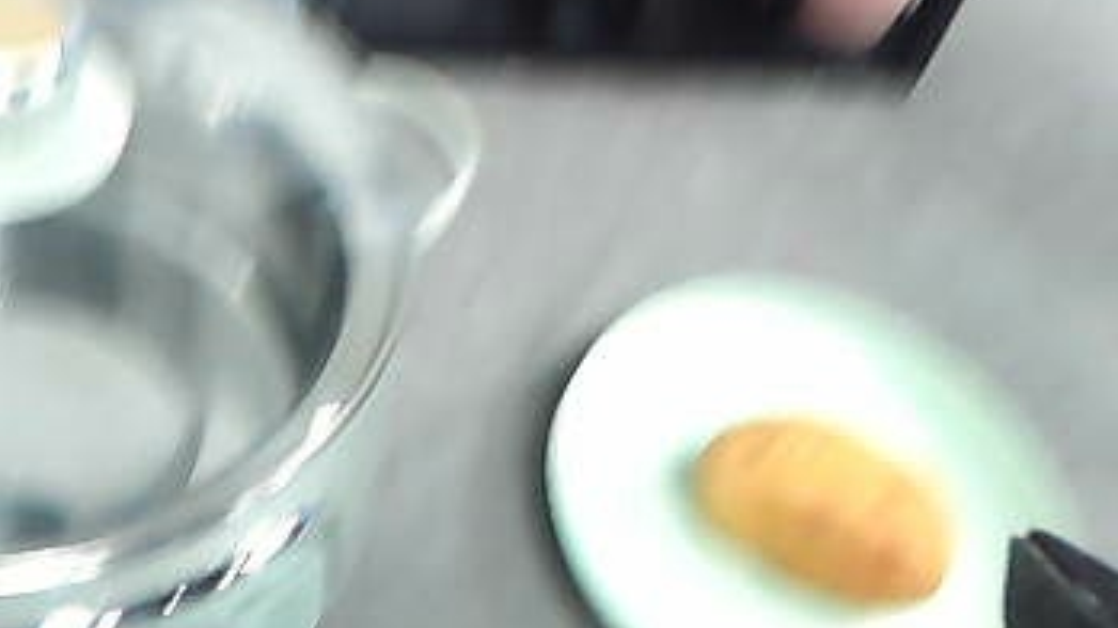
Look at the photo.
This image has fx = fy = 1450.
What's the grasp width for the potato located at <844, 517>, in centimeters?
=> 5 centimeters
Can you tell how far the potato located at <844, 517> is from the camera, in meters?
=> 0.51 meters
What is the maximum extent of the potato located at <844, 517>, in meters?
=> 0.09 meters
